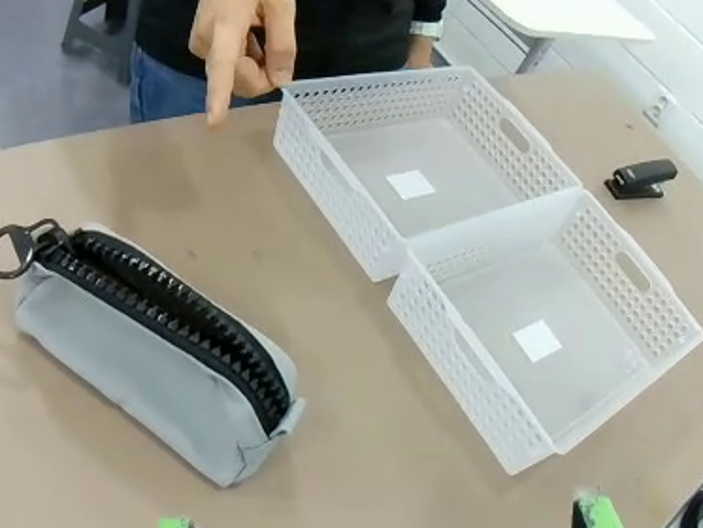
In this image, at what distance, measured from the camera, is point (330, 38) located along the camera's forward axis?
81.4cm

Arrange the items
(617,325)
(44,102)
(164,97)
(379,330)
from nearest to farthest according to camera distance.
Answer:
(379,330)
(617,325)
(164,97)
(44,102)

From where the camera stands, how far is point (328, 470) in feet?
1.62

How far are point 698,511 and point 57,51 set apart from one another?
2144 millimetres

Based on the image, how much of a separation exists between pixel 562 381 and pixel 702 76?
1679 millimetres

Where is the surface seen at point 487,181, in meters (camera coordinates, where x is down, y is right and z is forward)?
(-0.097, 0.159, 0.786)

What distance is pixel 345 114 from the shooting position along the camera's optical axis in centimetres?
72.9

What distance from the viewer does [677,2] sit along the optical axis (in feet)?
6.11

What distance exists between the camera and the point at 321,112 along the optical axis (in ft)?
2.31

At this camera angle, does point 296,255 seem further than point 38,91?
No

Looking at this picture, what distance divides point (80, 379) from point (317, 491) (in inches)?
7.58

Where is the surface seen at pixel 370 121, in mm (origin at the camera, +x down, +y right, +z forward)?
(-161, 21, 760)

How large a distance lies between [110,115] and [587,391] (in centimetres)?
169.6

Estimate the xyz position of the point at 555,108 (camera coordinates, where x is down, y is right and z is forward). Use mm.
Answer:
(-236, 305, 979)

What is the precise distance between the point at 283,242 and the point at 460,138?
31.1cm

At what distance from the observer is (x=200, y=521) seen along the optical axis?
434mm

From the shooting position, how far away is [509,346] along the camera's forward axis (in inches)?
24.93

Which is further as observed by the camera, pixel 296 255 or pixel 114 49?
pixel 114 49

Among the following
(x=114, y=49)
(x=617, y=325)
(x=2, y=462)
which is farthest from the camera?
(x=114, y=49)

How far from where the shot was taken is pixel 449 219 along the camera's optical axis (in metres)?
0.72

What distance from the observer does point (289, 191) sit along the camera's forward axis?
2.175ft

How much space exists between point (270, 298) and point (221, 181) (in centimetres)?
13.8

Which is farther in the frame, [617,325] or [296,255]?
[617,325]
